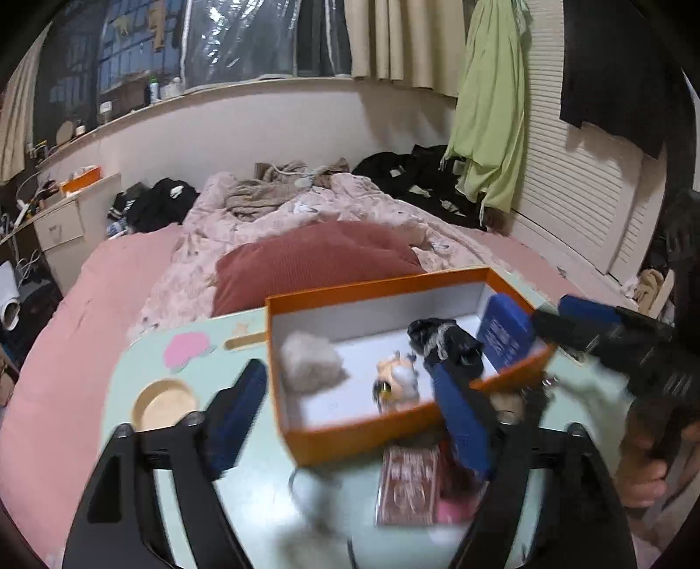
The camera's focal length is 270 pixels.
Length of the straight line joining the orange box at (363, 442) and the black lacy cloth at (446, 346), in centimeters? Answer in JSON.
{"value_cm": 11.1}

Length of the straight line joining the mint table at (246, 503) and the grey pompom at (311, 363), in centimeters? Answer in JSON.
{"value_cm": 12.3}

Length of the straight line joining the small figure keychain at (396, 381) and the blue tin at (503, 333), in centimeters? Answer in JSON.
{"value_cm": 11.4}

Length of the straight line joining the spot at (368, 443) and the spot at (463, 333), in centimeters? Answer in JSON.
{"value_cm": 12.5}

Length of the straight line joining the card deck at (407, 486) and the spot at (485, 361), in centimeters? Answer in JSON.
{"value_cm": 15.6}

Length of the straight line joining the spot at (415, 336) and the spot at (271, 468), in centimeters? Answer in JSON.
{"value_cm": 17.7}

